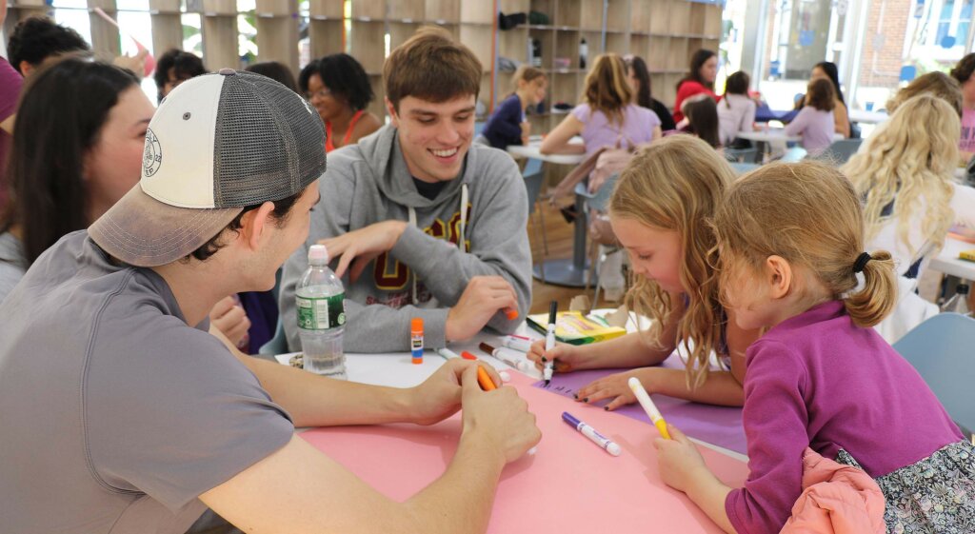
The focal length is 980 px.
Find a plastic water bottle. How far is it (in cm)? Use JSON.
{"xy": [322, 316], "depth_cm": 146.6}
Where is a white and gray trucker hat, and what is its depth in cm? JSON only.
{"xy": [212, 164], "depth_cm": 100.2}
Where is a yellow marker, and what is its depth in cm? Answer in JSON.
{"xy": [648, 406], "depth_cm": 134.4}
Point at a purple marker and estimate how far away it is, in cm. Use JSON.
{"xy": [591, 434], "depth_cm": 131.9}
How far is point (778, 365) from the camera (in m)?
1.135
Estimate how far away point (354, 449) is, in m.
1.301
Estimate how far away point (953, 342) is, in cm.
159.6
